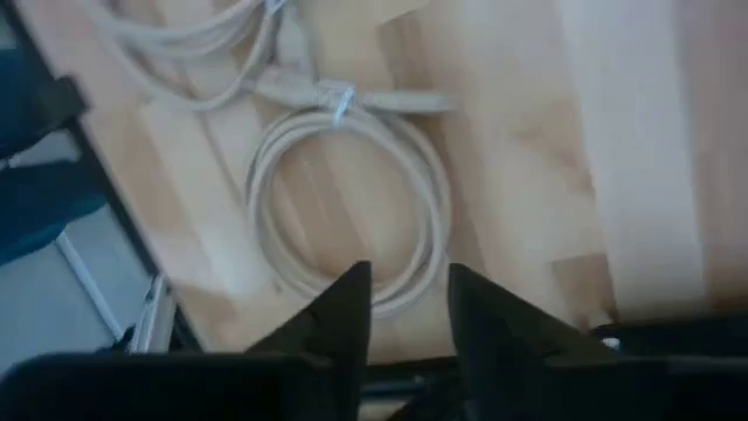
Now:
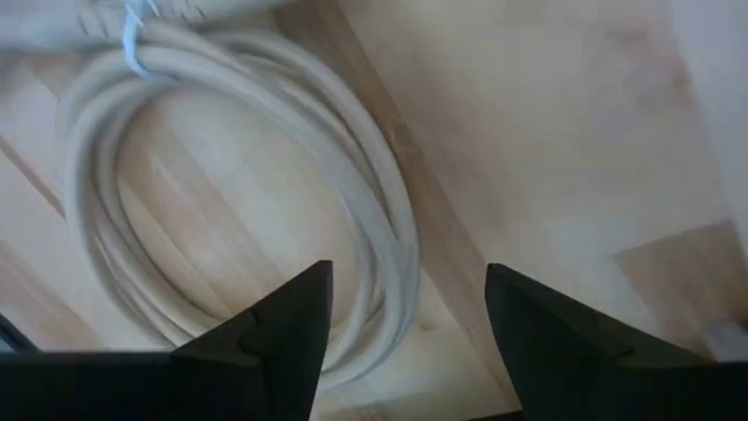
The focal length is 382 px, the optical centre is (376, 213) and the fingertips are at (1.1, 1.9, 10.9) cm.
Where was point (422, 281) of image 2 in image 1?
[444, 259]
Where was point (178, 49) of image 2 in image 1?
[357, 118]
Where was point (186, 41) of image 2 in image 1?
[366, 117]
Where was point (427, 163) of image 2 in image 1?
[464, 201]
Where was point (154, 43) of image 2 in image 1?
[349, 115]
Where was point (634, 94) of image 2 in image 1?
[562, 188]
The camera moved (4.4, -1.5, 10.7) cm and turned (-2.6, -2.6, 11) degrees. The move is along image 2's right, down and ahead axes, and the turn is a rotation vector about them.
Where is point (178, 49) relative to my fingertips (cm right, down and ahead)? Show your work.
Match in image 1: (357, 118)
Lens distortion: small
Corrected for the turn = (357, 118) rotated by (2.6, 2.6, -11) degrees = (355, 104)
Disparity in x = 355 − 178 = 177 px
Pixels from centre = 355 − 376 = -21 px
Depth = (focal length × move right − pixels from centre × move ahead) / disparity = (382 × 4.4 − (-21) × 10.7) / 177 = (1680.8 − (-224.7)) / 177 = 1905.5 / 177 = 10.8 cm
Right of the camera = (x − centre x) × depth / focal length = (178 − 376) × 10.8 / 382 = -5.6 cm
Down from the camera = (y − centre y) × depth / focal length = (49 − 213) × 10.8 / 382 = -4.6 cm
Offset = (right, down, depth) − fingertips = (-5.6, -4.6, 10.8) − (1.1, 1.9, 10.9) = (-6.7, -6.5, -0.1) cm
Between the fingers? no
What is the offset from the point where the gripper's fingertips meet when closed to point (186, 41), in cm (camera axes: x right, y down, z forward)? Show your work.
Match in image 1: (366, 117)
Lens distortion: small
Corrected for the turn = (366, 117) rotated by (2.6, 2.6, -11) degrees = (363, 101)
Disparity in x = 363 − 186 = 177 px
Pixels from centre = 363 − 376 = -13 px
Depth = (focal length × move right − pixels from centre × move ahead) / disparity = (382 × 4.4 − (-13) × 10.7) / 177 = (1680.8 − (-139.1)) / 177 = 1819.9 / 177 = 10.3 cm
Right of the camera = (x − centre x) × depth / focal length = (186 − 376) × 10.3 / 382 = -5.1 cm
Down from the camera = (y − centre y) × depth / focal length = (41 − 213) × 10.3 / 382 = -4.6 cm
Offset = (right, down, depth) − fingertips = (-5.1, -4.6, 10.3) − (1.1, 1.9, 10.9) = (-6.2, -6.5, -0.6) cm
Between the fingers? no
